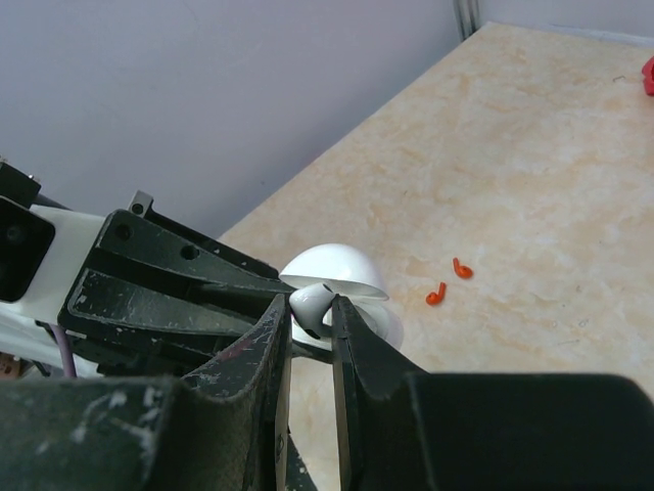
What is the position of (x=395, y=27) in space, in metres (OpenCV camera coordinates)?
(0.128, -0.412, 0.739)

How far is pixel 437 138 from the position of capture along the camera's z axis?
2.077 feet

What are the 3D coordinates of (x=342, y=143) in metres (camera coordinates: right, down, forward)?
(0.029, -0.192, 0.734)

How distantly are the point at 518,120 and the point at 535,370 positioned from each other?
1.226 ft

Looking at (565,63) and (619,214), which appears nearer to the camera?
(619,214)

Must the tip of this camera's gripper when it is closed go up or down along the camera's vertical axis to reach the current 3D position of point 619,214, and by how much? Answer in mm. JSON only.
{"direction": "up", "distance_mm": 58}

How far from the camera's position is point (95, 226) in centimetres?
19.6

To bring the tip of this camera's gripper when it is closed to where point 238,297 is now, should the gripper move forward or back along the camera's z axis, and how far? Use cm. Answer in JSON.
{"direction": "forward", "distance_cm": 3.7}

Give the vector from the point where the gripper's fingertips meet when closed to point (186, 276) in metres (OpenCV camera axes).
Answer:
(-0.063, -0.007, 0.041)

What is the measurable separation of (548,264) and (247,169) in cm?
52.6

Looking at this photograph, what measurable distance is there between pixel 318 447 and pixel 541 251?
32.9cm

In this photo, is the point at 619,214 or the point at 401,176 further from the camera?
the point at 401,176

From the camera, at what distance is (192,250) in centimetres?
19.7

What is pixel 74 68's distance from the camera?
1.786ft

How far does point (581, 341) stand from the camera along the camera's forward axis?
380mm

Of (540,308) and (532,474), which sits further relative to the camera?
(540,308)

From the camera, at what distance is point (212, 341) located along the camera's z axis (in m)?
0.20

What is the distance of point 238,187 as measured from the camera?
75.9 centimetres

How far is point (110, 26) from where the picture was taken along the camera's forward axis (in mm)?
540

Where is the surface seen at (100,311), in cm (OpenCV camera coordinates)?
(-10.3, 2.8, 18.0)

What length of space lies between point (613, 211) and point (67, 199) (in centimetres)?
75.3

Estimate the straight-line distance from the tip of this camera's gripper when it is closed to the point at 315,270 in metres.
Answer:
0.01

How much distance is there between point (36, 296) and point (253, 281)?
0.342ft

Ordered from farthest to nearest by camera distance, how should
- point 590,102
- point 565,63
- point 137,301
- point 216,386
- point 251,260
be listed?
point 565,63, point 590,102, point 251,260, point 137,301, point 216,386

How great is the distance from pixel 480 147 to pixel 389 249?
207 mm

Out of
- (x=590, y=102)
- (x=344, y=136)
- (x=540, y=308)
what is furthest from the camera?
(x=344, y=136)

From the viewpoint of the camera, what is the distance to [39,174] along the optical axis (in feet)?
1.93
